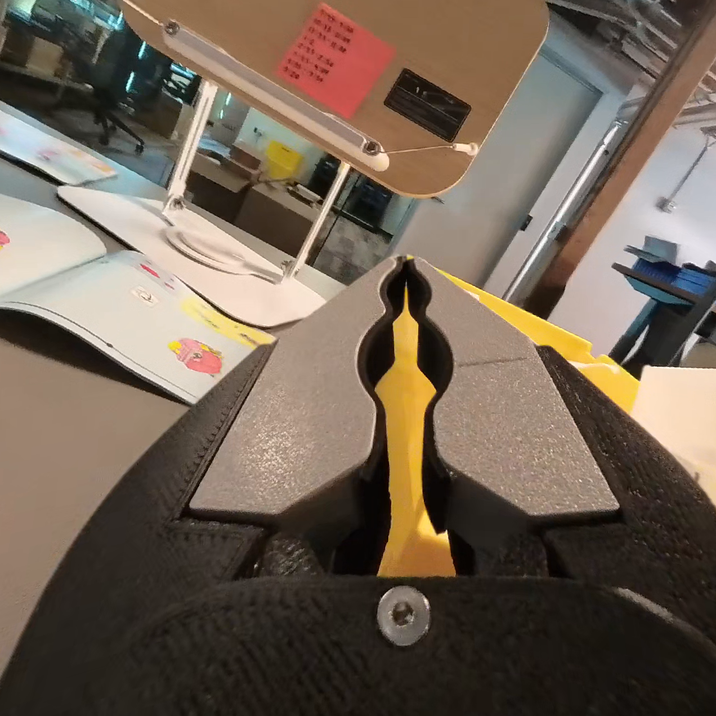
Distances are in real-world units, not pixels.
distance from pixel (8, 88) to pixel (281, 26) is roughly 4.171 m
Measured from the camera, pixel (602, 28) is 3.133 m away.
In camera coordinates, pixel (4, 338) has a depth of 0.231 m.
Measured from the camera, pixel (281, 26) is 0.372 m away.
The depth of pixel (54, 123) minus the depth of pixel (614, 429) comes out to 3.196 m.
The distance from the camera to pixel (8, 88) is 3.338 m.
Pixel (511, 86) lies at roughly 0.366 m from the camera.
